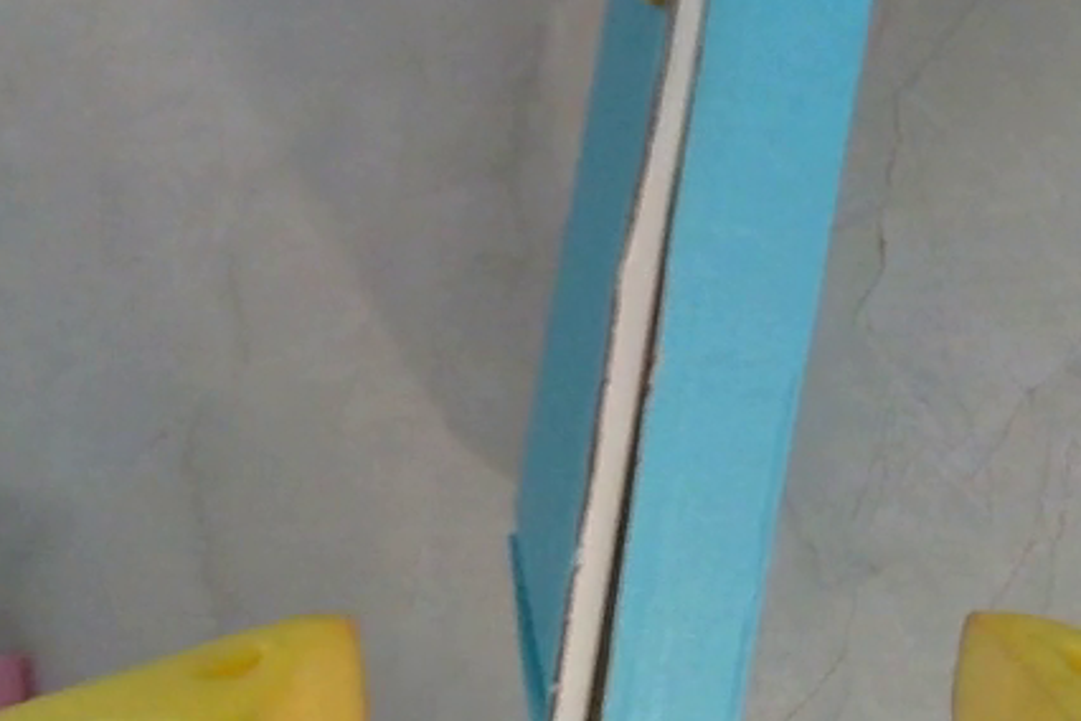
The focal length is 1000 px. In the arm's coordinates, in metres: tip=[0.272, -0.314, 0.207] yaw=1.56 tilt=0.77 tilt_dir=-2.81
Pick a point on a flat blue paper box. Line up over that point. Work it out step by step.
Flat blue paper box: at (742, 265)
Where the gripper would land: (871, 594)
Offset right in the image ≈ 0.000 m
Offset up in the image ≈ 0.051 m
Image right, in the arm's axes = (cos(yaw), sin(yaw)) = (cos(1.56), sin(1.56)) = (0.011, 1.000)
Image up, in the arm's axes = (-sin(yaw), cos(yaw)) = (-1.000, 0.011)
Move = offset right × image right + offset up × image up = 0.000 × (0.011, 1.000) + 0.051 × (-1.000, 0.011) = (-0.051, 0.001) m
New position = tip + move = (0.272, -0.314) + (-0.051, 0.001) = (0.221, -0.313) m
Length of the move = √((-0.051)² + 0.001²) = 0.051 m
Lined up to begin with (within 0.02 m)? 0.051 ≥ 0.02, so no
